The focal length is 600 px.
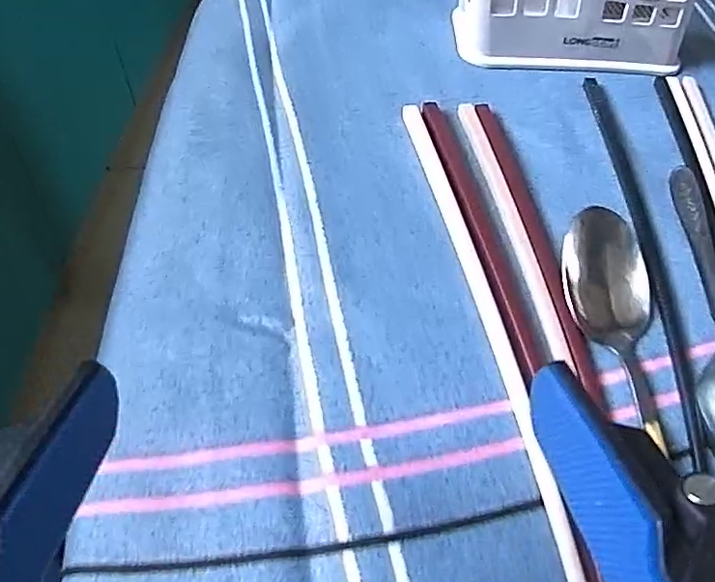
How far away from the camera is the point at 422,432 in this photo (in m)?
0.19

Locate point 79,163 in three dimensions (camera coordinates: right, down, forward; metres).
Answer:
(-0.422, -0.185, 0.818)

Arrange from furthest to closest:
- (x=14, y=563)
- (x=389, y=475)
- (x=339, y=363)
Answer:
(x=339, y=363) > (x=389, y=475) > (x=14, y=563)

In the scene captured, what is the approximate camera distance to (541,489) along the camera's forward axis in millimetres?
176

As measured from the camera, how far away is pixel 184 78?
0.31 meters

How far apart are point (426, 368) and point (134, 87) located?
98.2 centimetres

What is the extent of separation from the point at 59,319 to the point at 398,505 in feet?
2.42

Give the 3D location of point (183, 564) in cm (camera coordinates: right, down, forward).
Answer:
(-5.1, 8.5, 16.4)

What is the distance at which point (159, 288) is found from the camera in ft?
0.74

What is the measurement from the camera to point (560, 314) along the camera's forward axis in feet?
0.70

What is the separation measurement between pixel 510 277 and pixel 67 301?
741mm

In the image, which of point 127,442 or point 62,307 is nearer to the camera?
point 127,442

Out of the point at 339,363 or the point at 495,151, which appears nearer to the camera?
the point at 339,363

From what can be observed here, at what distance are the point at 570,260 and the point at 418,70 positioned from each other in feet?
0.50

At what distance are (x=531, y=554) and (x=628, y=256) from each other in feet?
0.38

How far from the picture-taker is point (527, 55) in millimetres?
303

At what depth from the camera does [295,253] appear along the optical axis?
0.23 metres

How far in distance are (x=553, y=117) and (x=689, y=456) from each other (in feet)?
0.59

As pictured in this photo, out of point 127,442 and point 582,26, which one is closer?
point 127,442

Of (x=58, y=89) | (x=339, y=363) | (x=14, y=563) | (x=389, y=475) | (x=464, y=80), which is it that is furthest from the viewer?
(x=58, y=89)

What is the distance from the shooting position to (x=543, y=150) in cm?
26.8

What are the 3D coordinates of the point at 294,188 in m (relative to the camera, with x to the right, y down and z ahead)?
(-0.027, -0.045, 0.255)

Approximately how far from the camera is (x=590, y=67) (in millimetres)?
303
